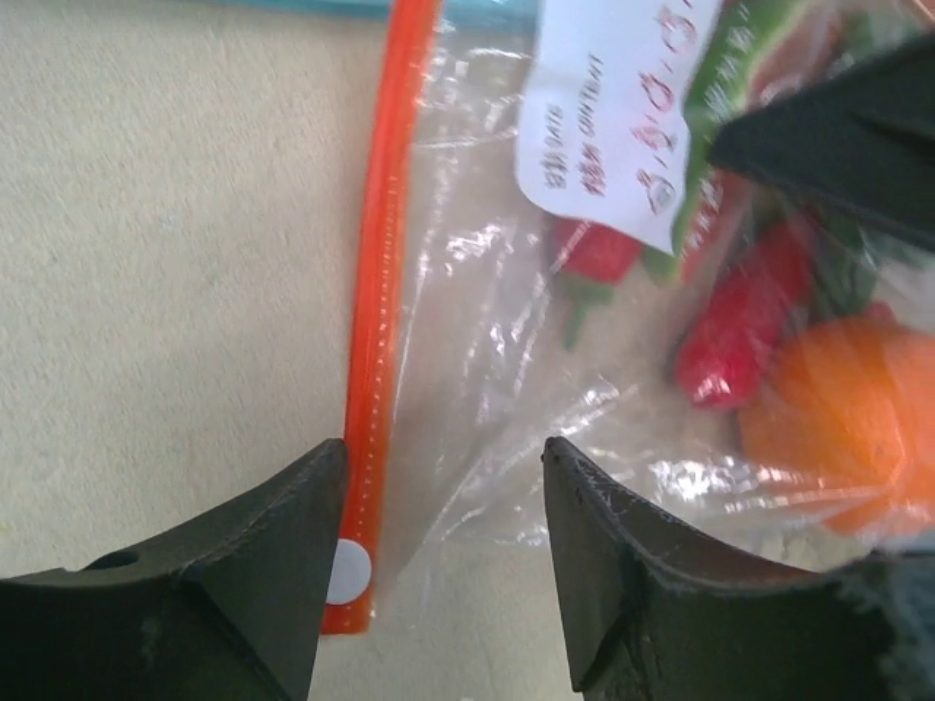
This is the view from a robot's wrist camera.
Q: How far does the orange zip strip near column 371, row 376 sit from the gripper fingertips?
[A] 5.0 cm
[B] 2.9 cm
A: B
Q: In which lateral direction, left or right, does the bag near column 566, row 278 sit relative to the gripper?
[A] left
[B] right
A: B
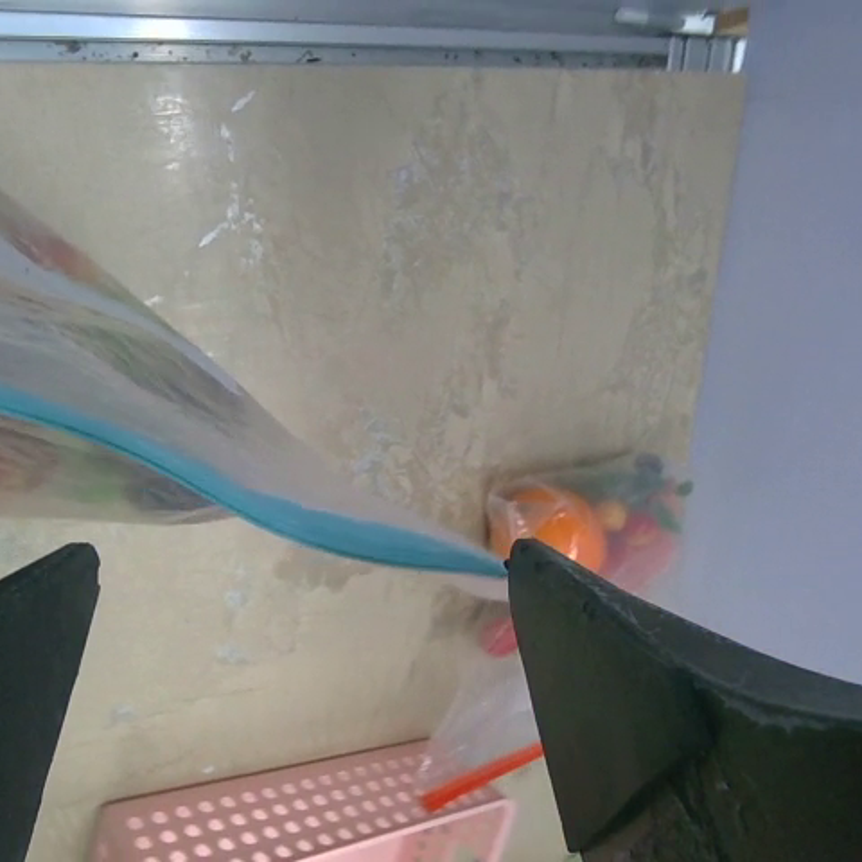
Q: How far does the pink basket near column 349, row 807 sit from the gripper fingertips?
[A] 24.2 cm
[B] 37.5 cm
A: B
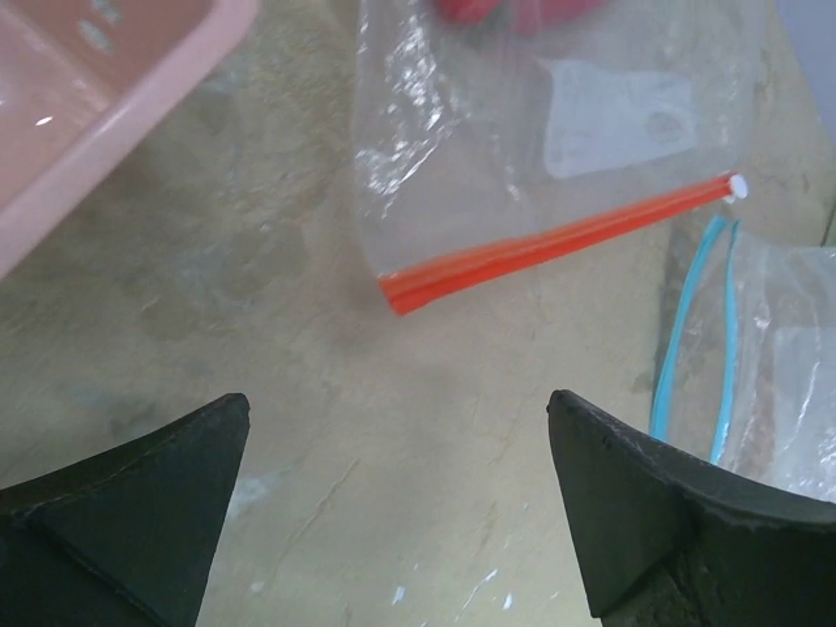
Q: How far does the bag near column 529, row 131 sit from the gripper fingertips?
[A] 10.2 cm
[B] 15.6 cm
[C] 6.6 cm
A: B
